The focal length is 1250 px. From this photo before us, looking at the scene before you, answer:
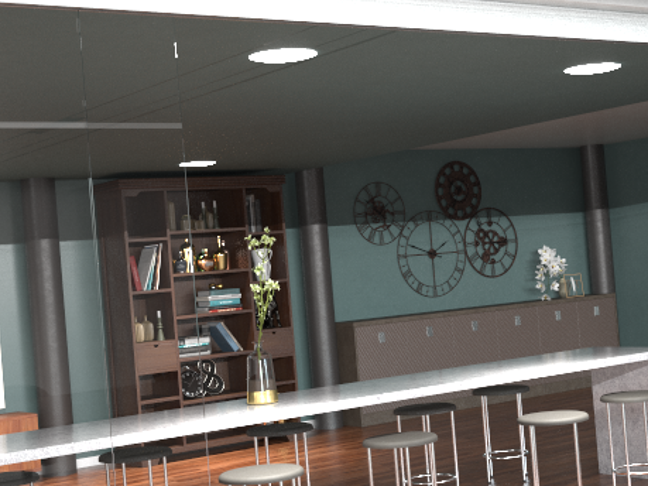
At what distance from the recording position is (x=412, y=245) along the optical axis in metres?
10.7

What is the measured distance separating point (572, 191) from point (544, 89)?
5911 millimetres

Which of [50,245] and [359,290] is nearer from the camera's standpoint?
[50,245]

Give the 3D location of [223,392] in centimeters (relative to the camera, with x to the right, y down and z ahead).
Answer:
(-74, 111, 938)

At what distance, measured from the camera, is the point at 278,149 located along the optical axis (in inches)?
313

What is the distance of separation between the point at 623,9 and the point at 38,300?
2026mm

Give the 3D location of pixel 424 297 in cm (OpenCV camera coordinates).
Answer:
(86, 47, 1074)

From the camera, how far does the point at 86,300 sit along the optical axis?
284 centimetres

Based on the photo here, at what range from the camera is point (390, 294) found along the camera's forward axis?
10538 millimetres

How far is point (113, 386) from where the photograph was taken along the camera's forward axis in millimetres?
2875

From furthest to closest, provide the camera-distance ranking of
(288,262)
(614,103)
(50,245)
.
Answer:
(288,262)
(614,103)
(50,245)

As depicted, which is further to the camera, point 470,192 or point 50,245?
point 470,192

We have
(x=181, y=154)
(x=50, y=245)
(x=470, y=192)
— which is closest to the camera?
(x=50, y=245)

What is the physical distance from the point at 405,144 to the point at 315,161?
3.21ft

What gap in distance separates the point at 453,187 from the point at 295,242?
1726 mm

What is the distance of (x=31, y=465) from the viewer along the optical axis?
2750 millimetres

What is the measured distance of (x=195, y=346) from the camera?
299cm

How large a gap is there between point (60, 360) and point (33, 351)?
64 mm

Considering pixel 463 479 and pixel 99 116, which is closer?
pixel 99 116

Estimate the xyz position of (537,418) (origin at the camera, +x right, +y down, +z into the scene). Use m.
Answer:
(0.95, 0.78, 5.51)

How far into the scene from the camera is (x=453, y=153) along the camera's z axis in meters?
11.0

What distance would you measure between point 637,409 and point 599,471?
19.1 inches

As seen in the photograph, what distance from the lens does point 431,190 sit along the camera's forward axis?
10.8 meters
